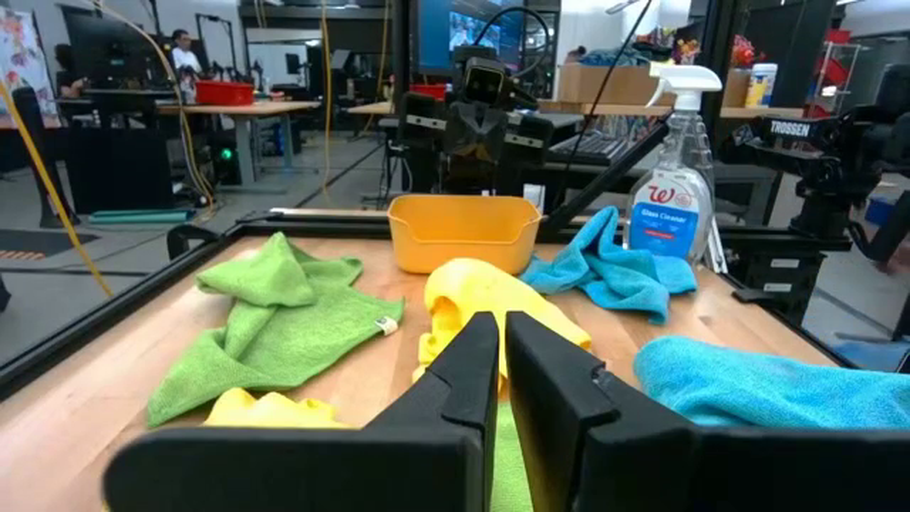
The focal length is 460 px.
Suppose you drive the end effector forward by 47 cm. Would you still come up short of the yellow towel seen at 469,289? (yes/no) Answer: no
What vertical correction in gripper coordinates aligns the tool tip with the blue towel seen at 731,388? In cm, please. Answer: down 14.4
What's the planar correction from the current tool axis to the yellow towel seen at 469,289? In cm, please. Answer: left 0.1, down 11.7
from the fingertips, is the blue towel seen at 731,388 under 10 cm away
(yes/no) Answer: no
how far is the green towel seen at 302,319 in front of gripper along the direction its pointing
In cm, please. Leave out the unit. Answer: 34.4
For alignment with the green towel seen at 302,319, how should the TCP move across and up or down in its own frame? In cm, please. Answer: left 17.9, down 17.1
